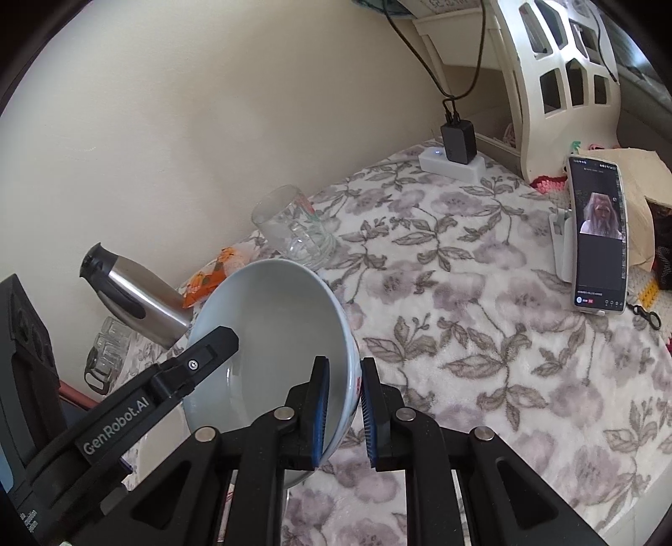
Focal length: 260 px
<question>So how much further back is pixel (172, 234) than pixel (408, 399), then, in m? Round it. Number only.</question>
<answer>0.30</answer>
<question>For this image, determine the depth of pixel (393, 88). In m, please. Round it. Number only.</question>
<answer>0.41</answer>
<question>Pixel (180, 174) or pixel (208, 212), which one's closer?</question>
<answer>pixel (180, 174)</answer>
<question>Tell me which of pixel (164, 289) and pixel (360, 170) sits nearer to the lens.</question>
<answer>pixel (164, 289)</answer>
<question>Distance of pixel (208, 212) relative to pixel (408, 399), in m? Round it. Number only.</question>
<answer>0.56</answer>
